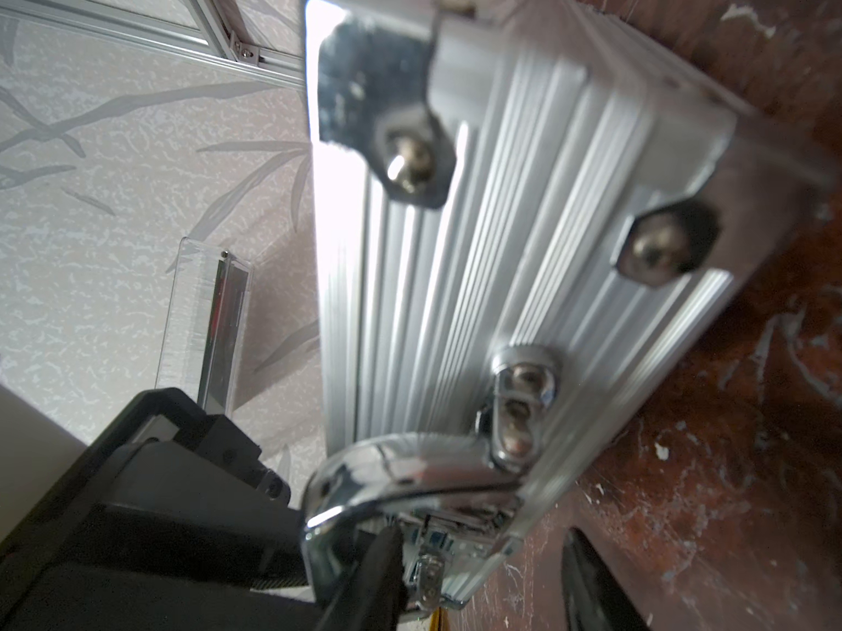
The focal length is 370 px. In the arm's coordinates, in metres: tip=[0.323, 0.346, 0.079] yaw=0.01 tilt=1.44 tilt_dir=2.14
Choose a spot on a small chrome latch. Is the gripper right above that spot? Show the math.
Small chrome latch: pixel (426, 576)
Going straight down, the gripper lands at: (706, 547)
Error right in the image ≈ -0.024 m
Error up in the image ≈ -0.008 m
Image right, in the arm's axes = (cos(yaw), sin(yaw)) = (cos(0.01), sin(0.01)) = (1.000, 0.010)
Image up, in the arm's axes = (-sin(yaw), cos(yaw)) = (-0.010, 1.000)
Move = error right × image right + error up × image up = -0.024 × (1.000, 0.010) + (-0.008) × (-0.010, 1.000) = (-0.024, -0.008) m
Target = tip + move = (0.323, 0.346) + (-0.024, -0.008) = (0.299, 0.338) m
Length of the move = √((-0.024)² + (-0.008)²) = 0.025 m
Lined up (within 0.02 m)? 0.025 ≥ 0.02, so no
